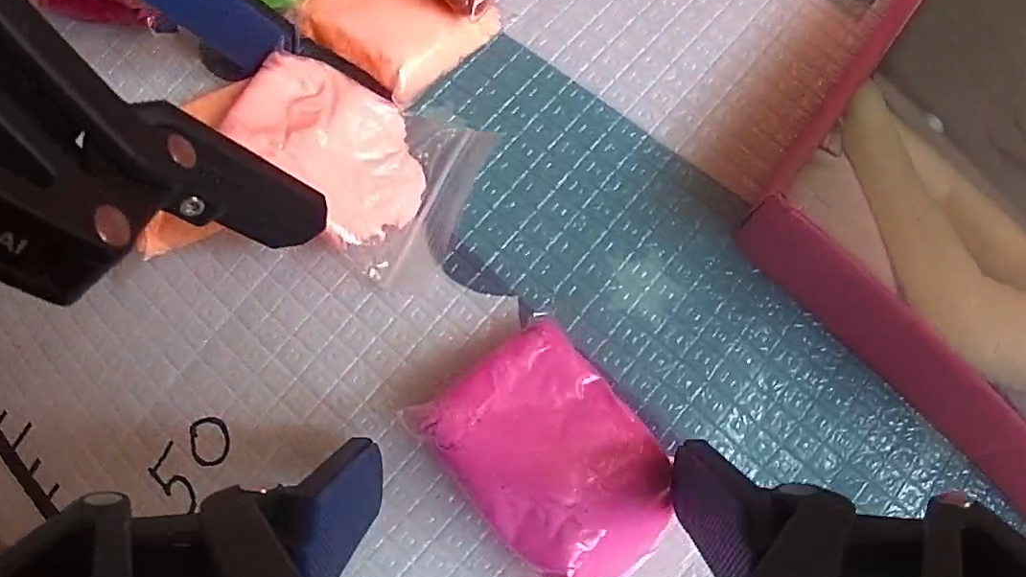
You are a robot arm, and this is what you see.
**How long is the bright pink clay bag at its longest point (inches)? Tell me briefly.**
My estimate is 2.3 in.

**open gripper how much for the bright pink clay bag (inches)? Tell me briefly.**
The bright pink clay bag: about 1.6 in.

